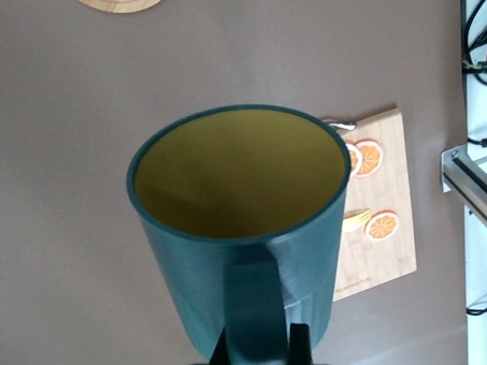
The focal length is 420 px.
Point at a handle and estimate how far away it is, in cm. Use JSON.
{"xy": [253, 301], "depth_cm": 12.2}
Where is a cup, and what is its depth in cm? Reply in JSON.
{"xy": [237, 188], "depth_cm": 20.0}
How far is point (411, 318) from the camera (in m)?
0.867
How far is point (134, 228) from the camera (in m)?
0.570
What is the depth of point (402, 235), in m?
0.689
